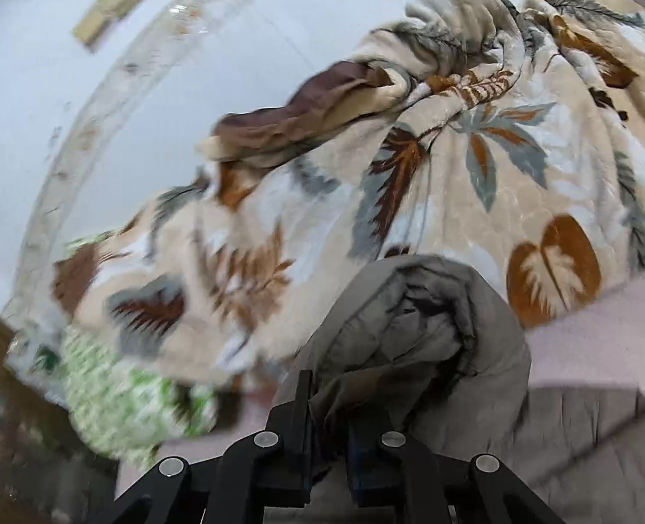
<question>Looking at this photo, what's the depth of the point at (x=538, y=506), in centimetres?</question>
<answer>Approx. 3.9 cm.</answer>
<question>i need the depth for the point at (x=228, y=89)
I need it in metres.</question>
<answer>Approx. 0.442 m.</answer>
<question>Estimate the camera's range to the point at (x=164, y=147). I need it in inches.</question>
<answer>Approx. 19.4 in.</answer>
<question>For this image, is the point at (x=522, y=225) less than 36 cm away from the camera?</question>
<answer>Yes.</answer>
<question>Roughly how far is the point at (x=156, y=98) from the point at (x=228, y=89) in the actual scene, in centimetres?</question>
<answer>Approx. 13.5 cm.</answer>
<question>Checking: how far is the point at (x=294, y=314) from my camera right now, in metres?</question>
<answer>Approx. 0.328 m.</answer>
